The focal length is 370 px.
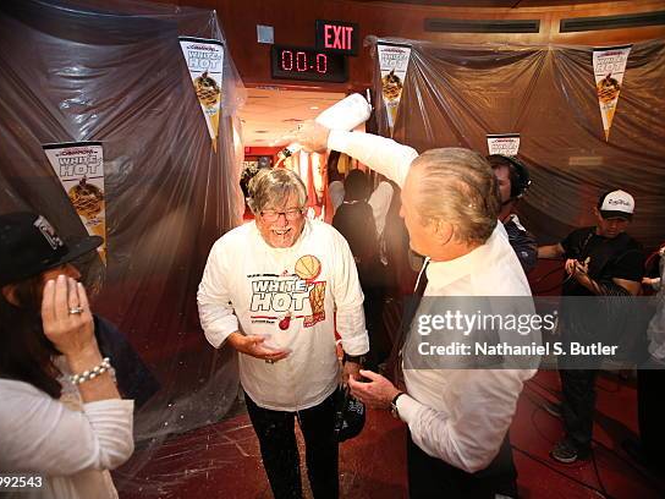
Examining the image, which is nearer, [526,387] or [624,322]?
[624,322]

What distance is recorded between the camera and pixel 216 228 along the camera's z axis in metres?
2.95

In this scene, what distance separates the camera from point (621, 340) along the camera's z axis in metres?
2.71

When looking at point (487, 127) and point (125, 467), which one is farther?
point (487, 127)

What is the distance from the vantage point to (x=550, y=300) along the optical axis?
13.1 ft

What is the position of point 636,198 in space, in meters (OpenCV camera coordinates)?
(3.26, -0.54, 3.93)

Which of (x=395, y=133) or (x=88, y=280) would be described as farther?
(x=395, y=133)

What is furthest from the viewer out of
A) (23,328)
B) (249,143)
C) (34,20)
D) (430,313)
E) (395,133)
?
(249,143)

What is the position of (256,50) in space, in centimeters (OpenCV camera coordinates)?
(-76, -197, 368)

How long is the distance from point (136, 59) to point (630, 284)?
350cm

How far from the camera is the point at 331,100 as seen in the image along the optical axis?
592 centimetres

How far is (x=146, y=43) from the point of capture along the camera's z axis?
8.28 ft

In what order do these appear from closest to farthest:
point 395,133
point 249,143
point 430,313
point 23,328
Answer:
point 23,328
point 430,313
point 395,133
point 249,143

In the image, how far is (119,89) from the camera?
2454mm

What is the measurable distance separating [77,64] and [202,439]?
8.85ft

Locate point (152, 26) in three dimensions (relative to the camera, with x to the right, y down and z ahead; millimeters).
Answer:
(-1233, -1527, 2540)

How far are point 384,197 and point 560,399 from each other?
2366 millimetres

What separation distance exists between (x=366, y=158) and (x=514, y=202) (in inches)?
39.6

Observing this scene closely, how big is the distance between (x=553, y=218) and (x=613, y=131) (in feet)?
3.44

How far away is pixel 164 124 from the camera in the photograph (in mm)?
2659

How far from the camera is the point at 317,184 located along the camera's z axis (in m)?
8.57

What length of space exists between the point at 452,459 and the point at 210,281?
123 centimetres

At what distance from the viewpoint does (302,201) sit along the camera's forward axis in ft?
5.35
